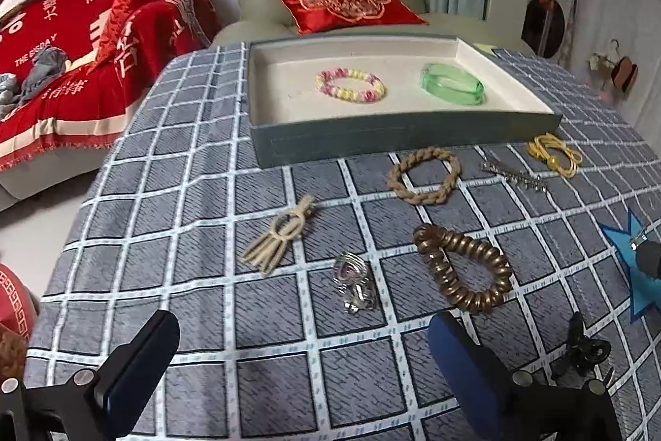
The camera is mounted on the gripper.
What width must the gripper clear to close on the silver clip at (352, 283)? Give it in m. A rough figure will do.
0.02 meters

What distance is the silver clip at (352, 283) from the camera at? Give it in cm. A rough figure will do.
15 centimeters

